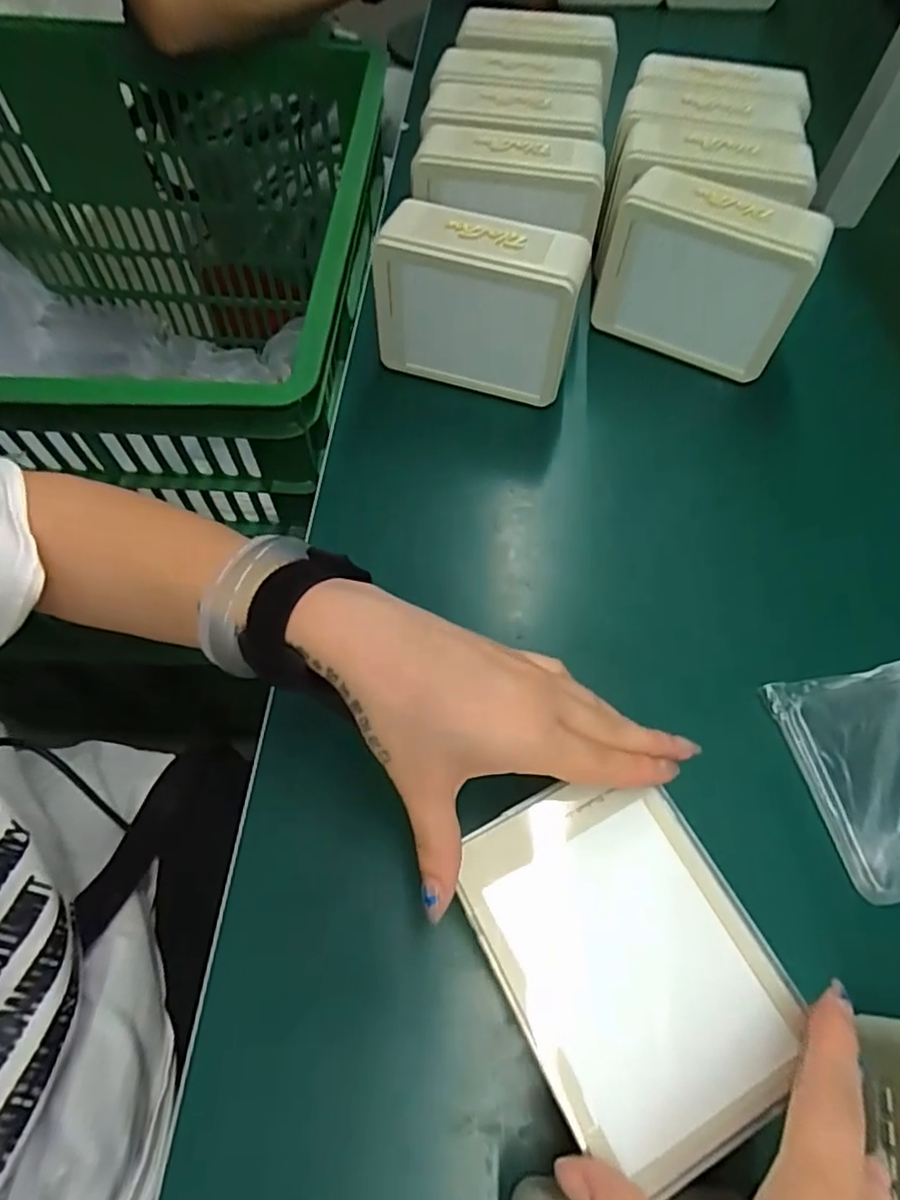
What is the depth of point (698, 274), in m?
0.422
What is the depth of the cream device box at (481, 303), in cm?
43.9
